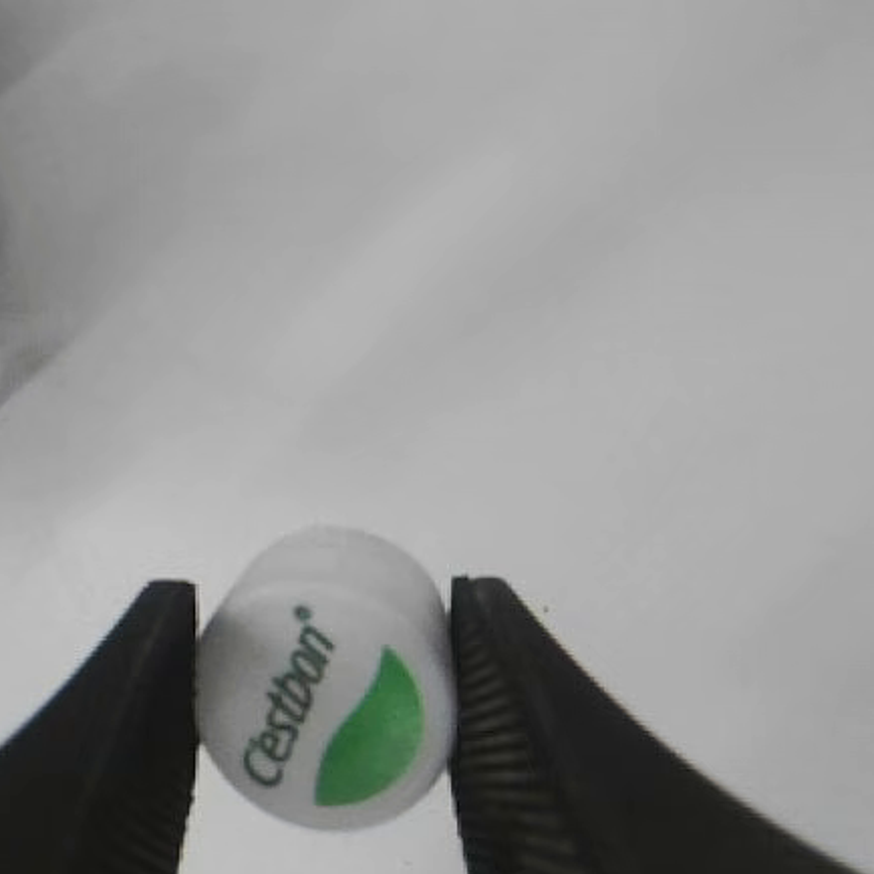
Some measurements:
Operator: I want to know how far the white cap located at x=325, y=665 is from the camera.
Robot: ~106 mm.
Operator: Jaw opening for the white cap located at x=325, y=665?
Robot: ~28 mm.
